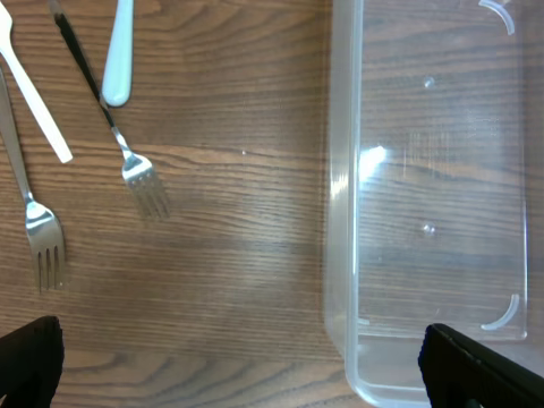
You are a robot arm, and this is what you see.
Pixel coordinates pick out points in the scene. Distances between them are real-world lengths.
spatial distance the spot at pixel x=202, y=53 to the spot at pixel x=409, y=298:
256 mm
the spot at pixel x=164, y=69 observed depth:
291 mm
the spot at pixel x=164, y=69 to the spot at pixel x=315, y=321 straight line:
232 mm
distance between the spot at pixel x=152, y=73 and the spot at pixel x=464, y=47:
260 mm
